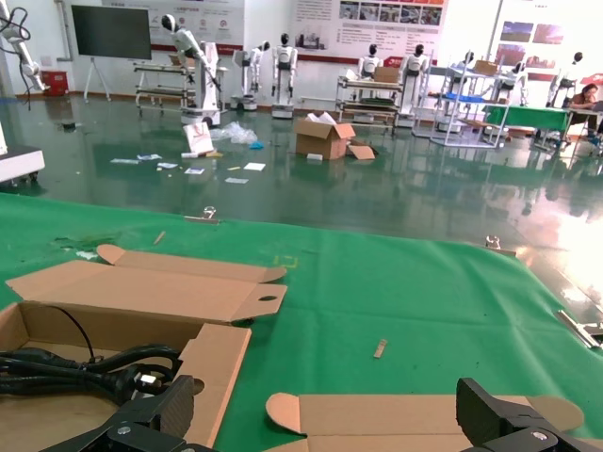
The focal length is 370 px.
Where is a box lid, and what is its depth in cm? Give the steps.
Location: (137, 259)
Opposite edges: (98, 253), (281, 277)
Size in the image = sqrt((281 - 98)^2 + (277 - 253)^2) = 185 px
Real size ≈ 29.4 cm
Depth = focal length * real size / size in the image = 370 * 29.4 / 185 = 58.8 cm
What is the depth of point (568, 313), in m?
0.539
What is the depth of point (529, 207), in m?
3.308
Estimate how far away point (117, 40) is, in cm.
568.9
